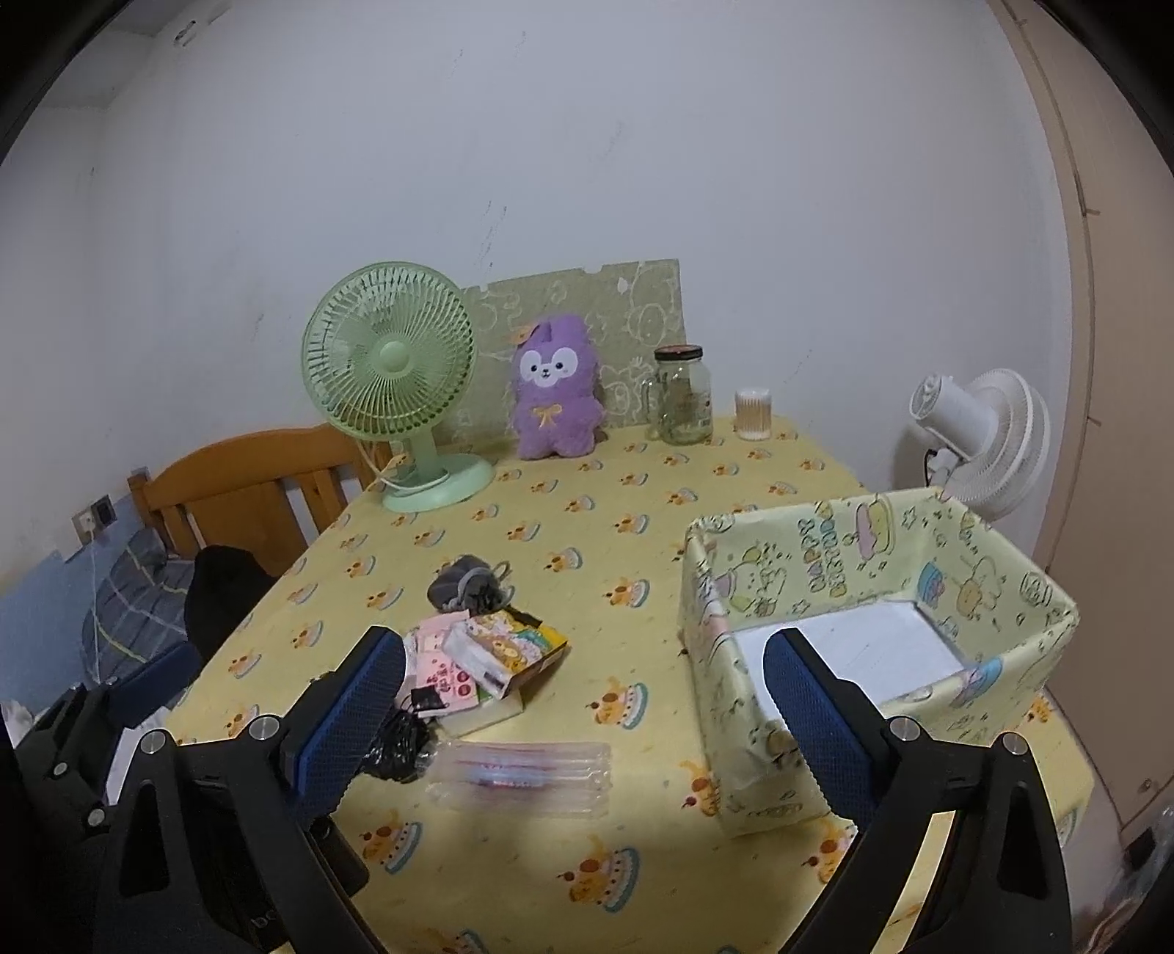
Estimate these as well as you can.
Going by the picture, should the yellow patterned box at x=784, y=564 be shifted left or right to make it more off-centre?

right

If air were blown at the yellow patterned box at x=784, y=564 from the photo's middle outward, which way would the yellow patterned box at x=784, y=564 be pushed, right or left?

right

